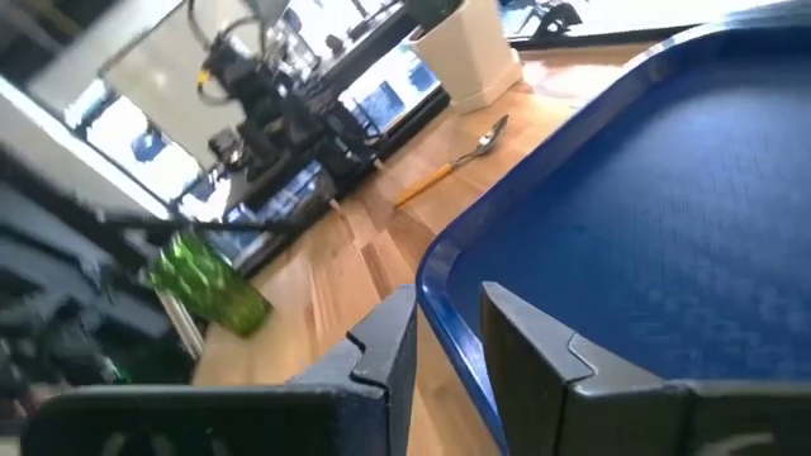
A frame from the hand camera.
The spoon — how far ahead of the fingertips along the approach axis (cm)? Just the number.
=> 42.8
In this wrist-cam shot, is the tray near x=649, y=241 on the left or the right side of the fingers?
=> right
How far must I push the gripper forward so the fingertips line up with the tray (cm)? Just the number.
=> 16.2
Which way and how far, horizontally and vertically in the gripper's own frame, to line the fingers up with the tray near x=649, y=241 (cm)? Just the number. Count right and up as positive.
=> (15.0, -5.0)
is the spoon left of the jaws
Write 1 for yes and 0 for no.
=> 0
